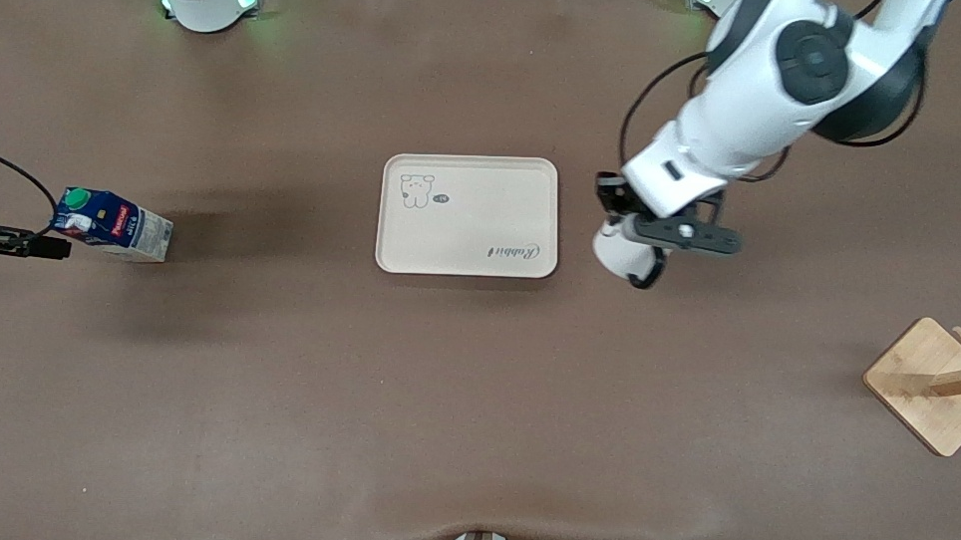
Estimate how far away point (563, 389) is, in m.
1.029
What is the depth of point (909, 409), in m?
0.998
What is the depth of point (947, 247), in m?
1.107
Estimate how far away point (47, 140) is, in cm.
120.8
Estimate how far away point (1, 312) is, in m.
1.099
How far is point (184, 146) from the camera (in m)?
1.202
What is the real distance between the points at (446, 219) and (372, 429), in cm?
36.6
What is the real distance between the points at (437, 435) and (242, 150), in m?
0.614
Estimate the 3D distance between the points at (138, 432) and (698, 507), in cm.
86.1
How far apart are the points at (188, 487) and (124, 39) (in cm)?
85.0
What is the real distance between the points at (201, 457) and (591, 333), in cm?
63.7
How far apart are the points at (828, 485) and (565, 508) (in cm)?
39.4
